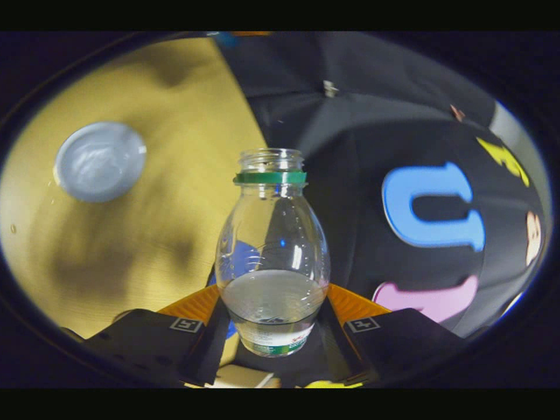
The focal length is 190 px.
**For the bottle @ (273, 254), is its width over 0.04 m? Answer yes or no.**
Yes

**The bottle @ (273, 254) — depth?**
0.09 m

